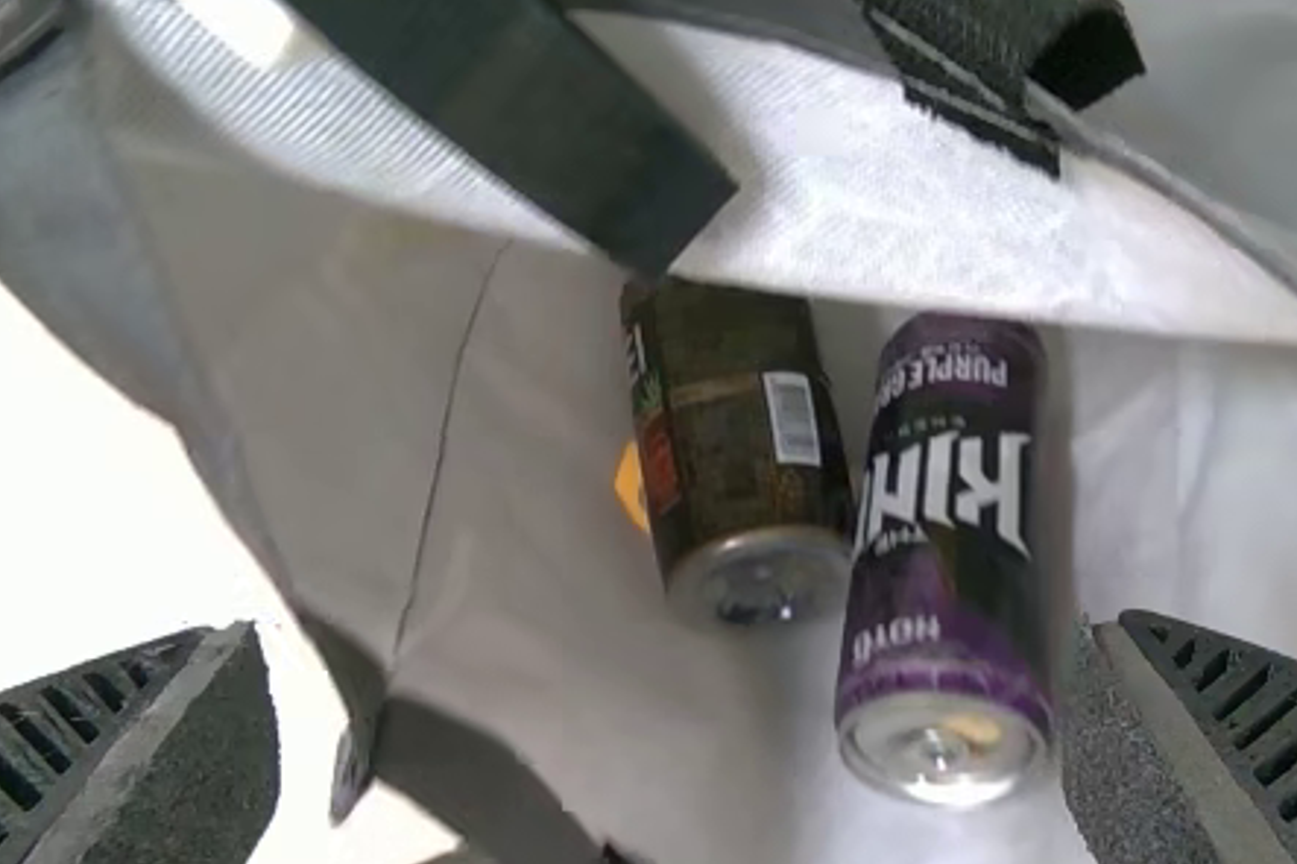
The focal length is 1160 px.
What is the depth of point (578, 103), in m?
0.160
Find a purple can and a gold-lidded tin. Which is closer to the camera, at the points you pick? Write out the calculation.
Purple can: pixel (941, 695), depth ≈ 28.3 cm
Gold-lidded tin: pixel (745, 487), depth ≈ 33.6 cm
Comparison: 28.3 < 33.6
Closer: purple can
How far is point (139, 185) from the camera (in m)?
0.182
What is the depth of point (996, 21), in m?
0.137
